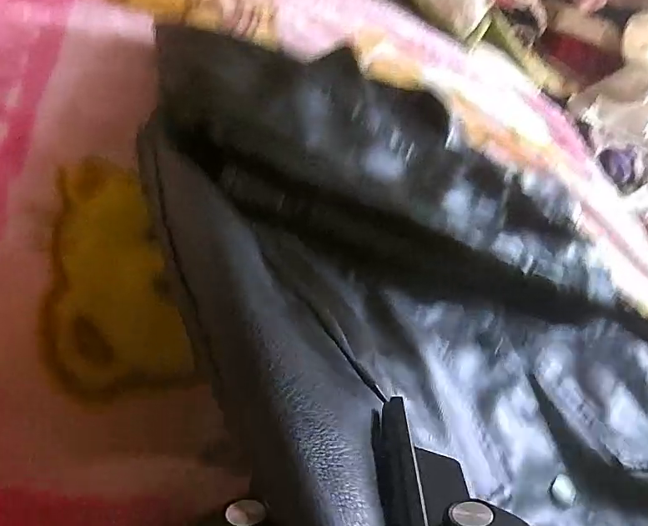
Input: Does the gap between the lens and pixel (x=626, y=36) exceed 90 centimetres?
Output: Yes
Input: Can you tell how far pixel (x=46, y=498) is from the camera? (Unit: centimetres) Round it. Write numbers in words.
Output: Fifteen centimetres
Input: Depth estimate for pixel (x=488, y=144), please. (Unit: centimetres) Round it. Write numbers in words.
Output: Sixty-three centimetres
Input: Can you measure pixel (x=75, y=263) to pixel (x=46, y=498)? (Unit: centimetres) Round it. Write numbers in words.
Output: Eleven centimetres
Input: I want to know how far pixel (x=571, y=129) is from pixel (x=488, y=144). (Unit: centimetres) Round it. Write numbers in words.
Output: Fifty-five centimetres
Input: I want to know how far pixel (x=571, y=129) is from the camera. (Unit: centimetres) Round it. Write numbers in words.
Output: One hundred four centimetres
Input: how far away is pixel (x=585, y=11) from pixel (x=63, y=373)
(Unit: centimetres) Round it. Write numbers in words.
Output: Two hundred sixteen centimetres
Input: Find the depth of pixel (x=75, y=263). (Unit: centimetres) Round it. Write numbers in words.
Output: Twenty-two centimetres
